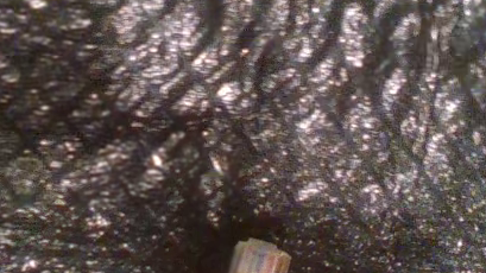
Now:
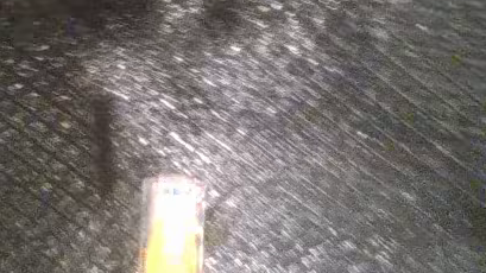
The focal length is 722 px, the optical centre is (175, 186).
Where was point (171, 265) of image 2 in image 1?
moved
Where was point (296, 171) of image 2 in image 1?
out of view
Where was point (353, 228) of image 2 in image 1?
out of view
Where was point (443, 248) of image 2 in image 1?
out of view
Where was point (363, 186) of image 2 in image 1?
out of view
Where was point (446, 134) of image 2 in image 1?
out of view
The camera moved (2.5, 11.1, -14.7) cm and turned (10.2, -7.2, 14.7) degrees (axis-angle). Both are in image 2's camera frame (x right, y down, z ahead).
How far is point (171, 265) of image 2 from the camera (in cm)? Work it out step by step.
Match in image 1: it moved, so can't triangulate
Depth by eye ≈ 12.8 cm
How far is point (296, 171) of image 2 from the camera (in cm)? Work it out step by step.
Match in image 1: out of view, so can't triangulate
Depth by eye ≈ 30.7 cm
